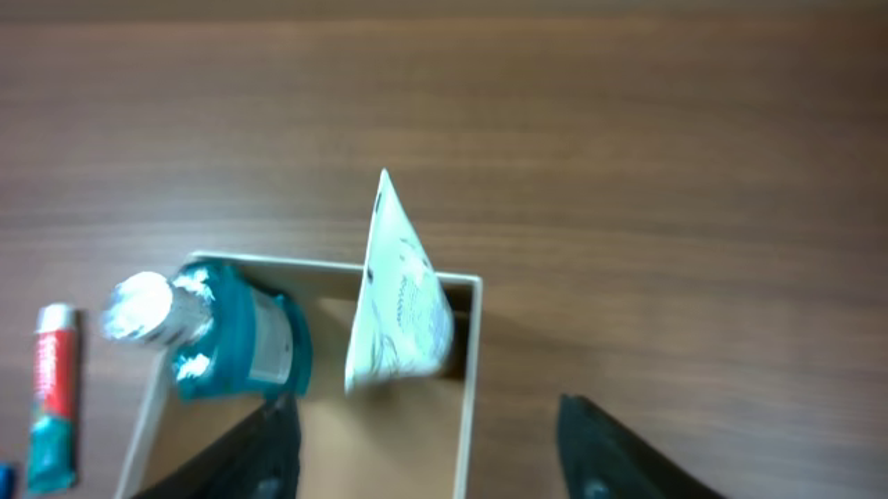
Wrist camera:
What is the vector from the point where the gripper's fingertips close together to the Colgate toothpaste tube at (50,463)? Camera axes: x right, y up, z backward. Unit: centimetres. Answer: -29.5, -12.9, -24.4
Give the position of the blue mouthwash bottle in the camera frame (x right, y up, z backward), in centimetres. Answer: -11.3, -4.1, -24.2
